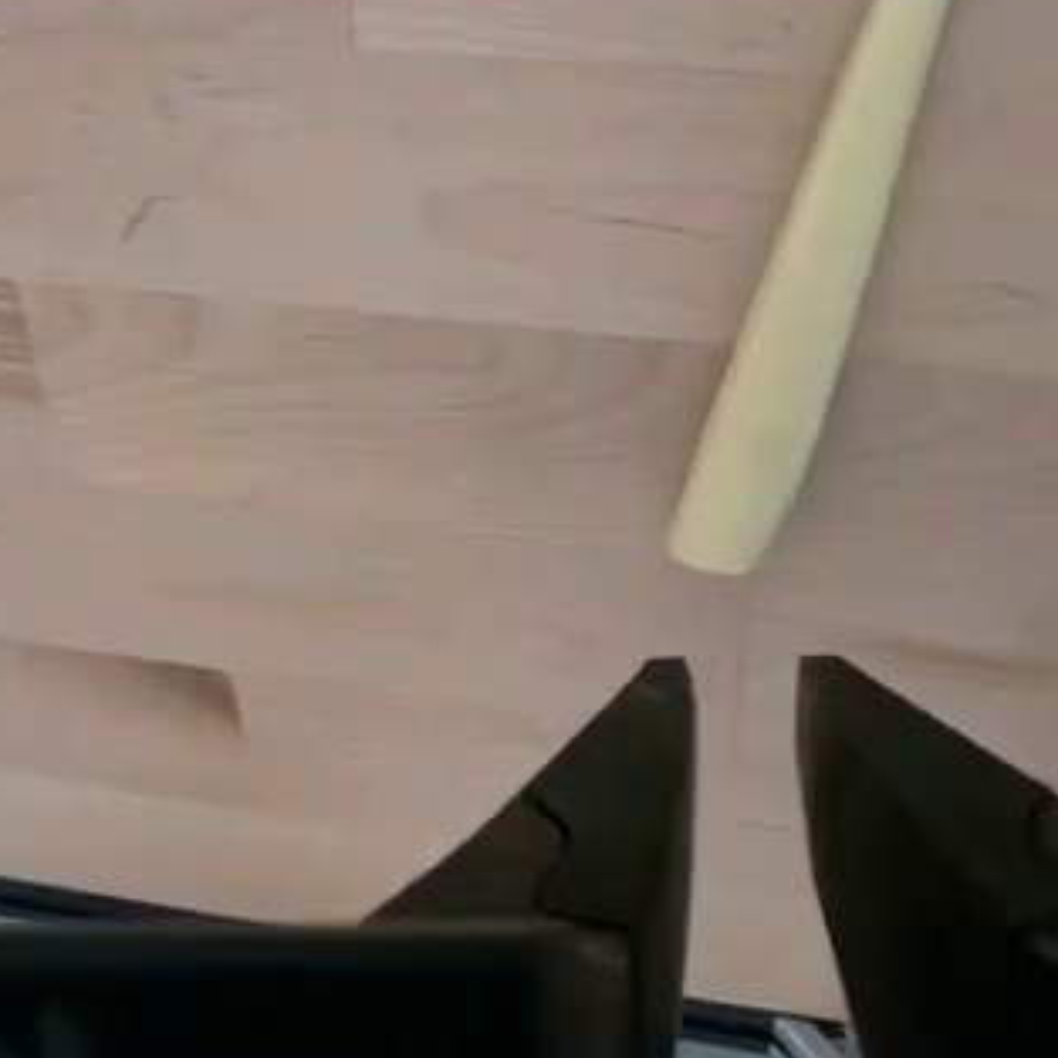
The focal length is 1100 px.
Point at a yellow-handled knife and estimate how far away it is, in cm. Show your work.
Pixel: (806, 272)
Opposite edges: (790, 209), (882, 244)
Size in the image = sqrt((882 - 790)^2 + (244 - 209)^2) = 98 px
Actual size ≈ 1.7 cm
Distance from the camera = focal length * actual size / size in the image = 1100 * 1.7 / 98 = 19.1 cm
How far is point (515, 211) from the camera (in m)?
0.199
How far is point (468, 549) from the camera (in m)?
0.240
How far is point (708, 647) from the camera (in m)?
0.244
